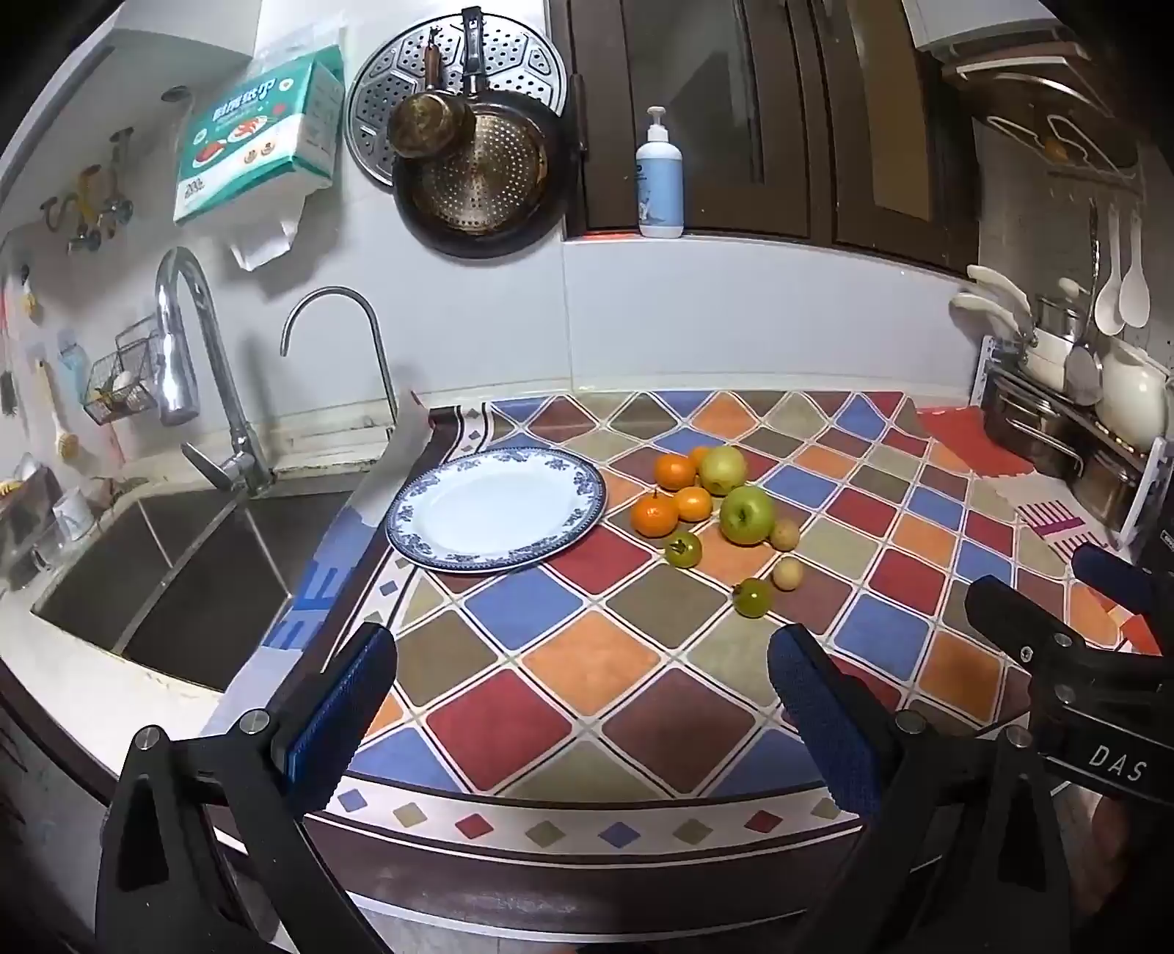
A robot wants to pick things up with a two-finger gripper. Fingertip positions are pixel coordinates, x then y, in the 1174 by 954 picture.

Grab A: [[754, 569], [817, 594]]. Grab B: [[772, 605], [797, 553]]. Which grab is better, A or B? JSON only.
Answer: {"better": "A", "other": "blocked"}

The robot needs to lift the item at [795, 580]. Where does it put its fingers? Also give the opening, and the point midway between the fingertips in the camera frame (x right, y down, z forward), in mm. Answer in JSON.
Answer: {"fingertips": [[759, 576], [809, 583]], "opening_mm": 42, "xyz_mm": [160, 64, 324]}

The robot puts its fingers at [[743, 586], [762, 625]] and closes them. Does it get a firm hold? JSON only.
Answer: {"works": true}

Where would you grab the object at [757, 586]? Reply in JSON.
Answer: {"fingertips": [[723, 605], [778, 599]]}

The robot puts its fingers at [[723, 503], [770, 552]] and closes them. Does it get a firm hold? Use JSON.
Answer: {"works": true}

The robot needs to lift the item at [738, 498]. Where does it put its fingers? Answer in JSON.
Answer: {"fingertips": [[712, 503], [767, 557]]}

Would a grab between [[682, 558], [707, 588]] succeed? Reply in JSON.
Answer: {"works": false, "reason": "finger_hits_object"}

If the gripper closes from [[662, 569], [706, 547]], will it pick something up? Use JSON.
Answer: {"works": true}

